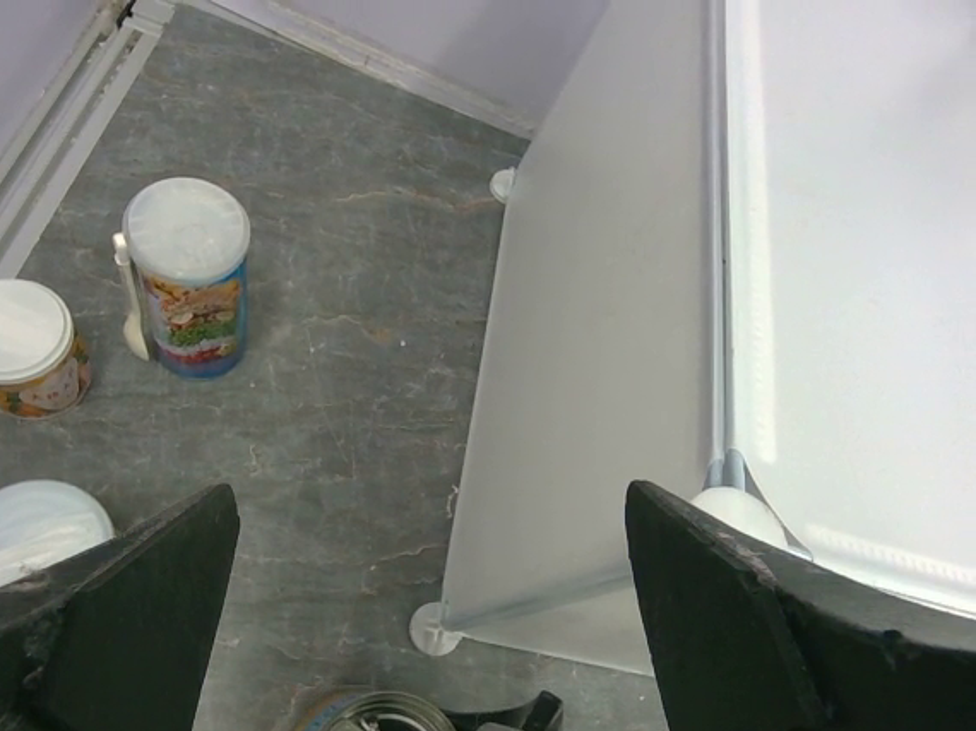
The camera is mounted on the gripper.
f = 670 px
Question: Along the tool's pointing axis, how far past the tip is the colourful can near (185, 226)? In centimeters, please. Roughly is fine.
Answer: 23

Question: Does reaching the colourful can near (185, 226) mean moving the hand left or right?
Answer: left

